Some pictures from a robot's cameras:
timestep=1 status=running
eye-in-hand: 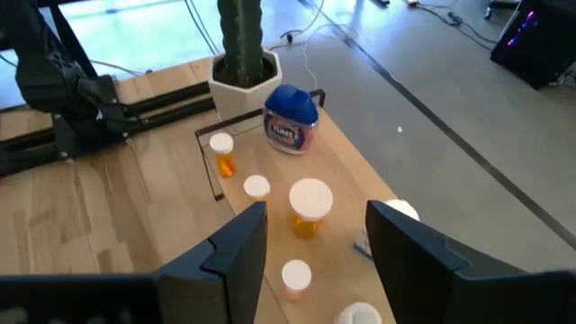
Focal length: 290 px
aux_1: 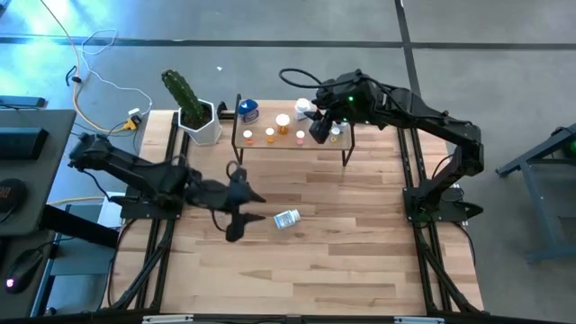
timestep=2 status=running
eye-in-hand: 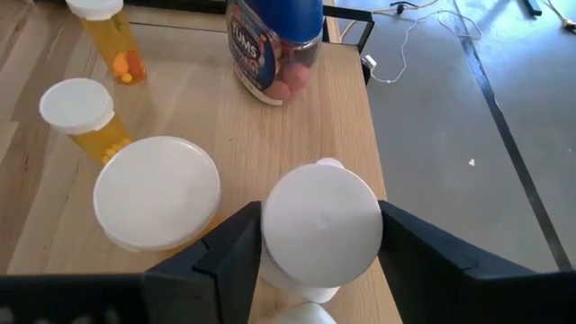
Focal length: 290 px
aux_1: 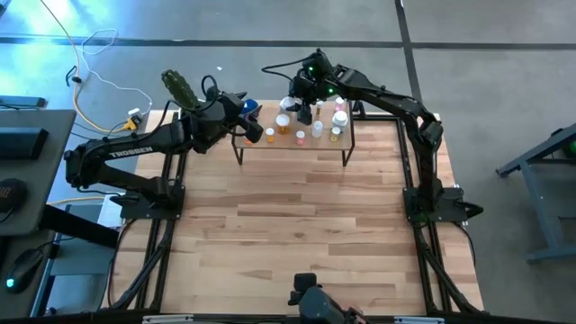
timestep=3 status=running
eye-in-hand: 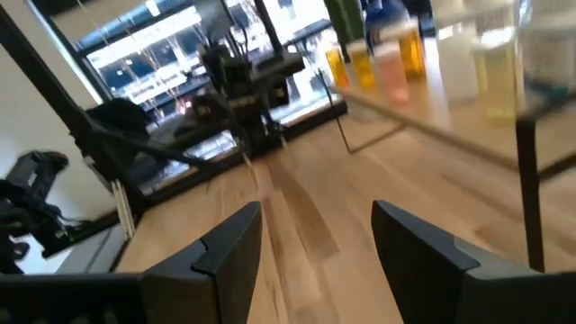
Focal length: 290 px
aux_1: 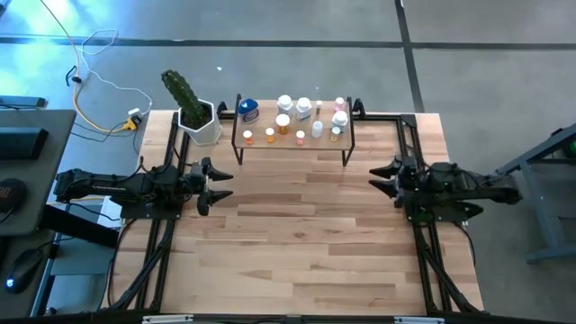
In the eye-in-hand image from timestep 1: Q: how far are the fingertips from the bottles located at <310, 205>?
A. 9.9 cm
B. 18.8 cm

B. 18.8 cm

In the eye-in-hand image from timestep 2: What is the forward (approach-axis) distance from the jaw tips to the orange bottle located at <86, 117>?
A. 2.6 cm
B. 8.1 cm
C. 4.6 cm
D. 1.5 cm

A. 2.6 cm

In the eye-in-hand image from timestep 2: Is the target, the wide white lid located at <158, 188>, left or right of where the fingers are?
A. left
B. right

A. left

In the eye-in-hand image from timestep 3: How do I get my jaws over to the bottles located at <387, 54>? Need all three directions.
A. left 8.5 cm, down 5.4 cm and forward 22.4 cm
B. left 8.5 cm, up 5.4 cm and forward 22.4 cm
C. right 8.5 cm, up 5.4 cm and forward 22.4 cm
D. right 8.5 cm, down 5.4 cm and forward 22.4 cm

C. right 8.5 cm, up 5.4 cm and forward 22.4 cm

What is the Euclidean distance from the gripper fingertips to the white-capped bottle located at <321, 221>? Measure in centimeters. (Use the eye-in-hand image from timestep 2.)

2.2 cm

